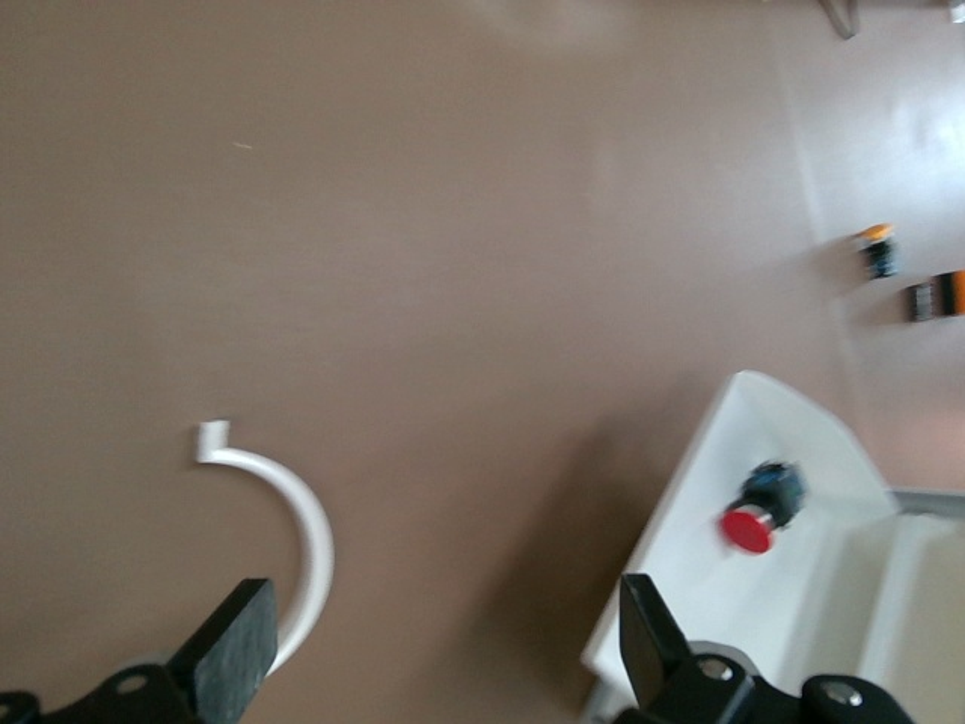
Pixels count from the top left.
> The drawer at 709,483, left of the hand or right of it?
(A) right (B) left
A
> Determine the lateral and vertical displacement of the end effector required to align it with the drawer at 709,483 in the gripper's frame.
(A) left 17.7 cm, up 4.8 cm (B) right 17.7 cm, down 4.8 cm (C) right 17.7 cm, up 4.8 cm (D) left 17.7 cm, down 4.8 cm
B
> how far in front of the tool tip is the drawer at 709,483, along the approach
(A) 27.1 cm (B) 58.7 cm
A
